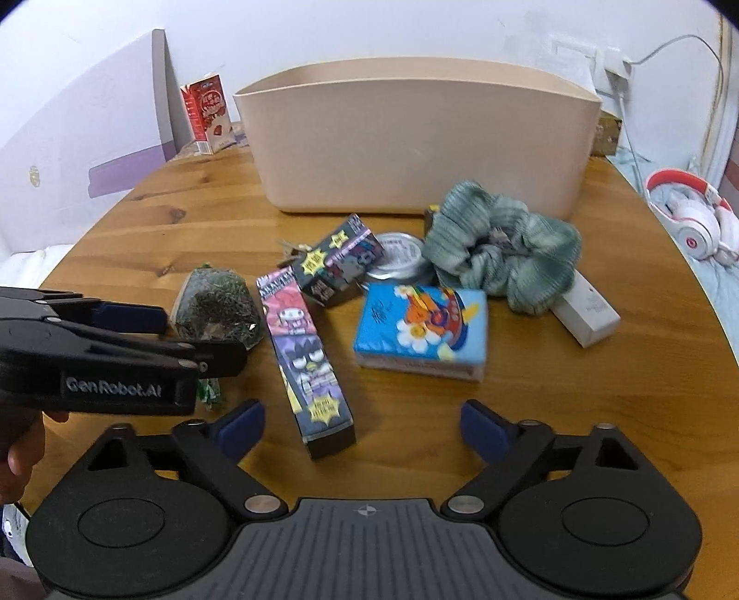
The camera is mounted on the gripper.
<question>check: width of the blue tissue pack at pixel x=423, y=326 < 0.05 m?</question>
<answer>No.</answer>
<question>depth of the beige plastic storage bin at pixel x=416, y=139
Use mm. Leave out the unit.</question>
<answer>208</answer>
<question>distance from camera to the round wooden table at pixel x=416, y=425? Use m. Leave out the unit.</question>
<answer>0.16</answer>
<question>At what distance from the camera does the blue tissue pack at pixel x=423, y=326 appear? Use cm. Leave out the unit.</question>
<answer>17</answer>
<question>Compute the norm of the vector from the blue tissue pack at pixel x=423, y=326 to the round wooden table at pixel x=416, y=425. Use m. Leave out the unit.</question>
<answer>0.05</answer>
